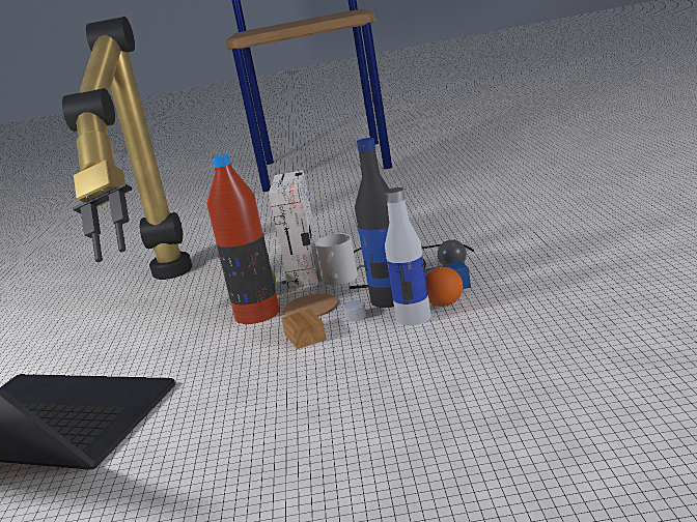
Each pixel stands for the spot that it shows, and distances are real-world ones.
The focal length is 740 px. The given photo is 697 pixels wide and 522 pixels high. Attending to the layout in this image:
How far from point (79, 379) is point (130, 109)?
0.617 m

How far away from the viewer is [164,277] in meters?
1.683

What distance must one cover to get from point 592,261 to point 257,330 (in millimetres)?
628

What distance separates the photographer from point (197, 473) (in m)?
0.965

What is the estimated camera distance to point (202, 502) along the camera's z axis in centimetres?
90.7

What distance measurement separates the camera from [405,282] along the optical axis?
1.236 m

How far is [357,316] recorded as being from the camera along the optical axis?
51.62 inches

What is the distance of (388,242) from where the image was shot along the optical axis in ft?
4.031

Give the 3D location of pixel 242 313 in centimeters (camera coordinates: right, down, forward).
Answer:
(-19.8, 9.7, 137.6)

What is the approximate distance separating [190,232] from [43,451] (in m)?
1.073

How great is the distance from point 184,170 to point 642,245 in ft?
6.059

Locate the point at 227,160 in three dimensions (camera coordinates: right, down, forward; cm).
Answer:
(-21.3, -17.8, 130.5)

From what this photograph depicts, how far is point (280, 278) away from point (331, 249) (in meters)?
0.171

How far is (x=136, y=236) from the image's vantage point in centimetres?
206.4

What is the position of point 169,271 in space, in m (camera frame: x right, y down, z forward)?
(-0.407, 0.025, 1.679)

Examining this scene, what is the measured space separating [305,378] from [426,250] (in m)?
0.532

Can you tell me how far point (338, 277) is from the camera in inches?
58.30

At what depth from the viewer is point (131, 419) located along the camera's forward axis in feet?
3.602
